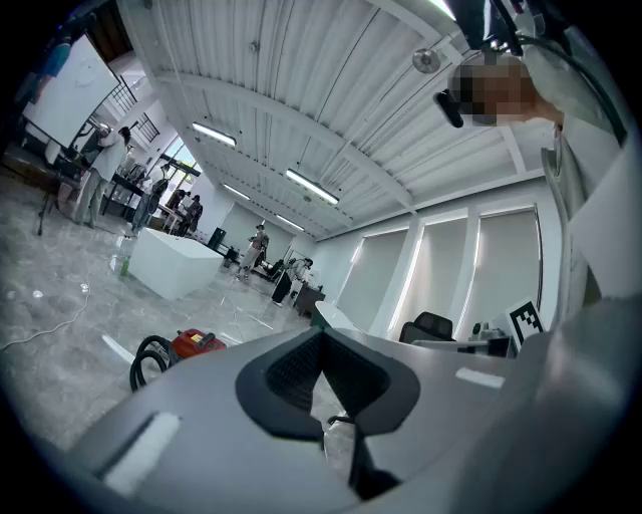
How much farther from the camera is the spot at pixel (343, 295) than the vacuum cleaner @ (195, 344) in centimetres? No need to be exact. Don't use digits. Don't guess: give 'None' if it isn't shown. Two hundred ninety-seven centimetres
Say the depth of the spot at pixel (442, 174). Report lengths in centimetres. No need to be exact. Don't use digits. One hundred fifty-eight centimetres
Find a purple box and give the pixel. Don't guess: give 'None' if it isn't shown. None
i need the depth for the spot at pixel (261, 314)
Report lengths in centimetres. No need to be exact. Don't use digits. Two hundred forty-six centimetres
